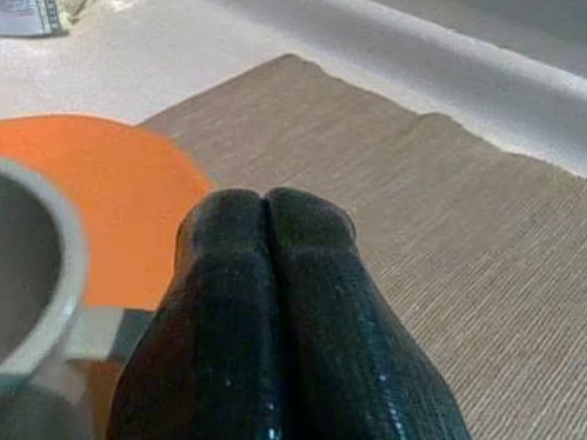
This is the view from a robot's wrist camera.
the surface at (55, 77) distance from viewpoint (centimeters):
34
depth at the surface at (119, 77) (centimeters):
34
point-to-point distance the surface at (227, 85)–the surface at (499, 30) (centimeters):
13
